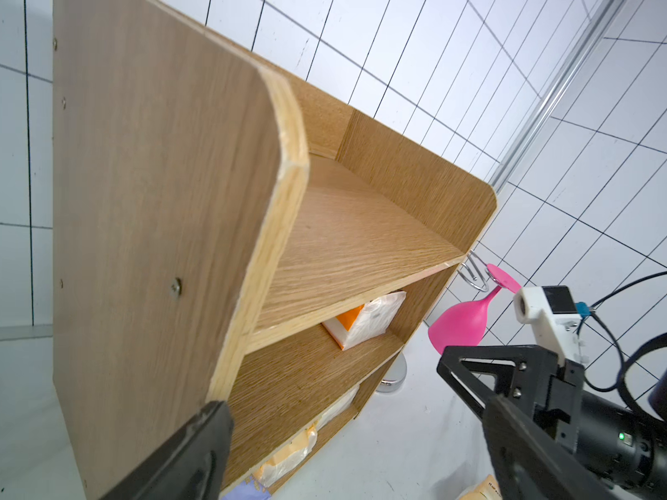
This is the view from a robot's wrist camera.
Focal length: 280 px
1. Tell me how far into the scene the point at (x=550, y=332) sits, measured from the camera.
23.0 cm from the camera.
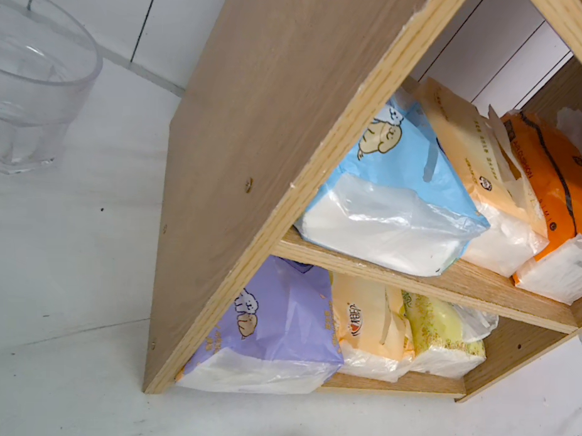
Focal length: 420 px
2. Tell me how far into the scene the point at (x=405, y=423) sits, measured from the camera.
39.3 cm from the camera.
